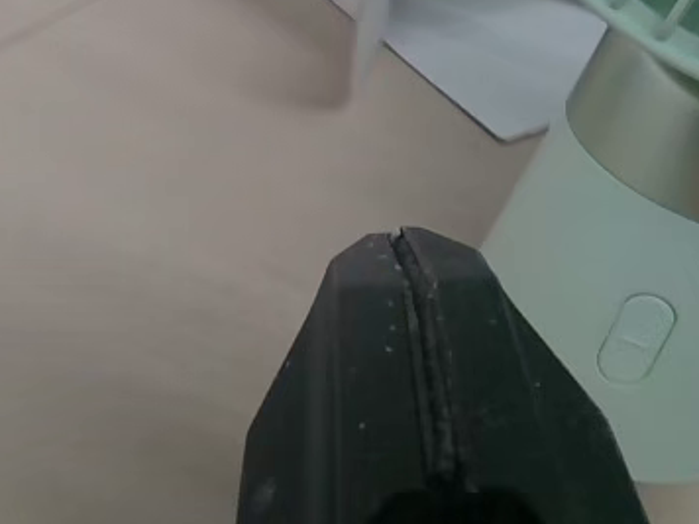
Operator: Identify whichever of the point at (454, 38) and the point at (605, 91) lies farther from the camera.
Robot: The point at (454, 38).
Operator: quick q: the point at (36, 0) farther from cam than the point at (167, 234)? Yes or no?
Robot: Yes.
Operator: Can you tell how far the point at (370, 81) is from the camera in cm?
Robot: 32.5 centimetres.
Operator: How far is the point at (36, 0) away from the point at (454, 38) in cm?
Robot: 19.0 centimetres.
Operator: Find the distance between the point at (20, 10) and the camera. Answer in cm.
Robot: 33.0 centimetres.
